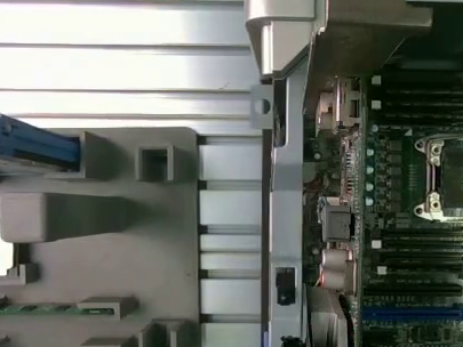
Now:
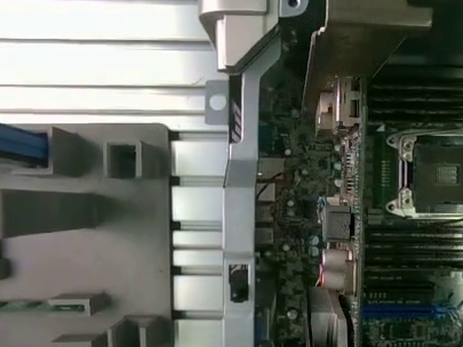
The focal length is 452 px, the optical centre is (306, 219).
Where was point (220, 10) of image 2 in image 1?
[267, 16]
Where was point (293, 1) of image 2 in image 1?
hidden
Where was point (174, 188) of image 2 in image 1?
[202, 192]
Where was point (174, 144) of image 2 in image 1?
[202, 148]
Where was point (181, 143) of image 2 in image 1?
[208, 147]
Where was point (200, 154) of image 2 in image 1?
[228, 158]
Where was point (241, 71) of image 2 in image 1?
[286, 76]
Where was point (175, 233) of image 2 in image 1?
[203, 237]
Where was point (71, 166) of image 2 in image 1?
[101, 170]
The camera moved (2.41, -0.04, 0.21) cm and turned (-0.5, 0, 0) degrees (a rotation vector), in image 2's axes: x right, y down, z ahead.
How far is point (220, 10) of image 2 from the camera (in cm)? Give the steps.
Same point in image 1: (267, 16)
Lens distortion: small
With the camera's turn undone = (267, 16) rotated by (0.5, 0, 0) degrees = (267, 11)
Shift in x = 267 − 220 = 47 px
Pixels from centre = 267 − 306 = -39 px
Depth = (focal length × move right − pixels from centre × move ahead) / shift = (452 × 2.41 − (-39) × 0.21) / 47 = (1089.32 − (-8.19)) / 47 = 1097.51 / 47 = 23.4 cm
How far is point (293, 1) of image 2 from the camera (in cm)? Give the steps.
Same point in image 1: hidden, so can't triangulate
Estimated depth ≈ 23.2 cm
